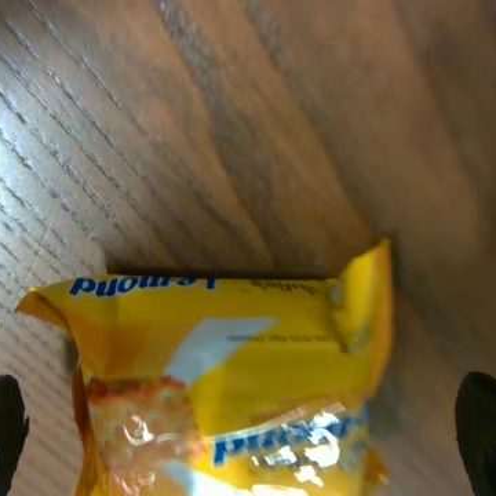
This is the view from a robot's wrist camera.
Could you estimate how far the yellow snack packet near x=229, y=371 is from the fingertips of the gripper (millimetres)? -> 19 millimetres
